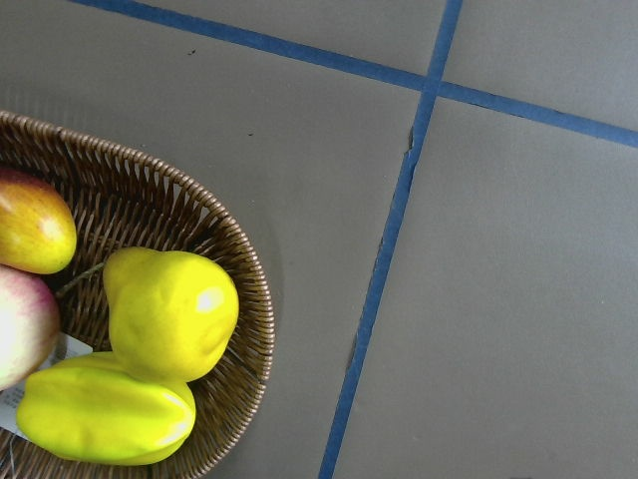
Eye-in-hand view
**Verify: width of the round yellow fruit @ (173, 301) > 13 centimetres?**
No.

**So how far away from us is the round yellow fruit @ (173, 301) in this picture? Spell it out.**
Twenty-five centimetres.

